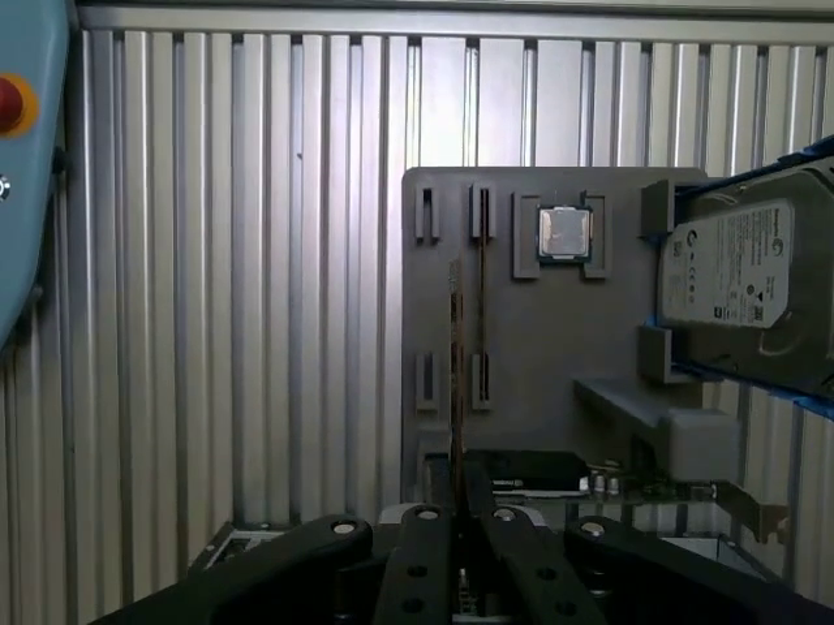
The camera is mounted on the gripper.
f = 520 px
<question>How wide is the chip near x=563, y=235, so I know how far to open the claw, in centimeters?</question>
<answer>3.2</answer>
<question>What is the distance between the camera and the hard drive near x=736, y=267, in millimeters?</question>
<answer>261</answer>
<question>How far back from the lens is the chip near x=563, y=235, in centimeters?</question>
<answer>33.1</answer>
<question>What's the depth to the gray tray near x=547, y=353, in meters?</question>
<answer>0.348</answer>
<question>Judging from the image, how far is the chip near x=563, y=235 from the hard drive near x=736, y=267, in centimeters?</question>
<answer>10.2</answer>
